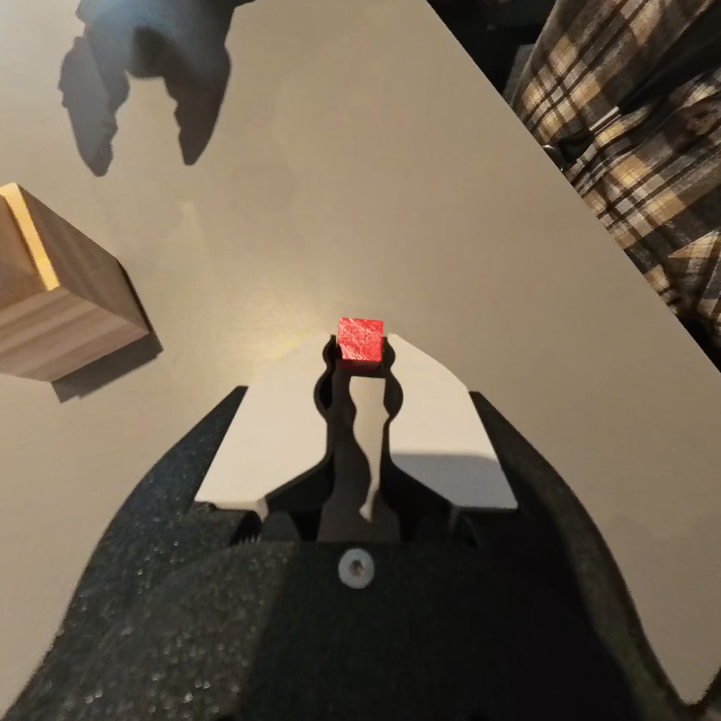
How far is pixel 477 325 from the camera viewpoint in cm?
16.2

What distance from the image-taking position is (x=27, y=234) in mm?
110

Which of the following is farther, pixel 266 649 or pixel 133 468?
pixel 133 468

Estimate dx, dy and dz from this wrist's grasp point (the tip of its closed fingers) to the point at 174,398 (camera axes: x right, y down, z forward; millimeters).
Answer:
(-90, 29, 4)

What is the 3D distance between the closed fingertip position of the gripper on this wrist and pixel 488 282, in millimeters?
83

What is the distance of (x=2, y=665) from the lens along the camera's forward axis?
0.119m

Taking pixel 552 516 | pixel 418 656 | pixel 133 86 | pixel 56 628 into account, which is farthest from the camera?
pixel 133 86

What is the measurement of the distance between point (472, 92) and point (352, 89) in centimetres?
8.0

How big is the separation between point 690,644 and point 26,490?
0.974 feet

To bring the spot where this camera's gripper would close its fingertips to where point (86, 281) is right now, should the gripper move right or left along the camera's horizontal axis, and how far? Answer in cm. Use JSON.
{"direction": "left", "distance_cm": 11.2}

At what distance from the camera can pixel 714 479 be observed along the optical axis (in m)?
0.147

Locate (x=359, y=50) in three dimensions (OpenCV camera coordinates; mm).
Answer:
(-1, -213, 208)

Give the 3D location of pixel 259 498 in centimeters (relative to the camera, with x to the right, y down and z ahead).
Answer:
(-2.1, 2.9, 6.3)

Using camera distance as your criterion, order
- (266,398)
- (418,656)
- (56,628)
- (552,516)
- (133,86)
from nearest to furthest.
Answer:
(418,656)
(552,516)
(266,398)
(56,628)
(133,86)

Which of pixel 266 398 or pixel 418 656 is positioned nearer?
pixel 418 656

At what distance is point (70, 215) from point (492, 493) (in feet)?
0.796

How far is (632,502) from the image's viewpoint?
0.143m

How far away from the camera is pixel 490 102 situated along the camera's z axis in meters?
0.201

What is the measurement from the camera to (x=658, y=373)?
15.9 centimetres

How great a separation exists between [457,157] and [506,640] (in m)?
0.225

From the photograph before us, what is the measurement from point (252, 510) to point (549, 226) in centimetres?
21.0

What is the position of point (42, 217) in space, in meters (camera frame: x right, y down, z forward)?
(-0.125, -0.056, 0.119)

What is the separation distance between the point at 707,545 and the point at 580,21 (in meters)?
0.329

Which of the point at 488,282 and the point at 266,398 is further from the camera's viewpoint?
the point at 488,282

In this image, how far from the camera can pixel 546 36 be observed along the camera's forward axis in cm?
23.0

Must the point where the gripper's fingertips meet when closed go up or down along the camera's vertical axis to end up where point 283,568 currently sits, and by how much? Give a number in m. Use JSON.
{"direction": "down", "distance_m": 0.044}

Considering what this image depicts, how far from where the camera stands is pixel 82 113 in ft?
0.609
